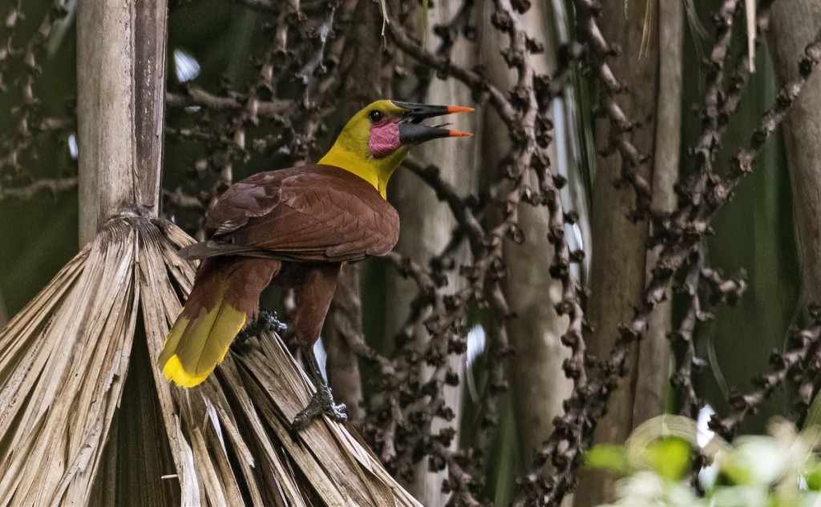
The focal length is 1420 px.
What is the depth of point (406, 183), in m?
1.634
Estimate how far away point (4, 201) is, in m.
1.574
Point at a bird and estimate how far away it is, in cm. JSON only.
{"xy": [297, 242], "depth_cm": 128.0}
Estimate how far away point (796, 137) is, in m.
1.513
